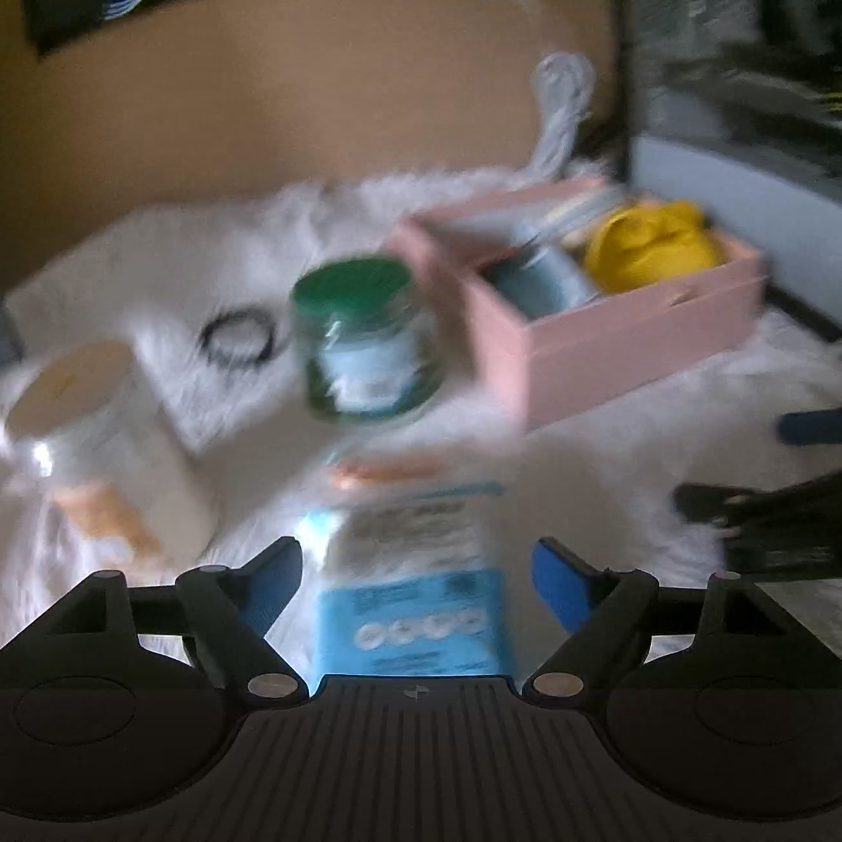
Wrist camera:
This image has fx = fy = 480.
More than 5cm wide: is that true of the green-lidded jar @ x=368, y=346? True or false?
True
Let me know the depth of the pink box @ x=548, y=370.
The camera is separated from the pink box @ x=548, y=370 by 23.6cm.
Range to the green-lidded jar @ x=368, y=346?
The green-lidded jar @ x=368, y=346 sits 23.0cm from the camera.
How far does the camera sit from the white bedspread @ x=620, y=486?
The z-distance from the camera to the white bedspread @ x=620, y=486 is 23.2cm.
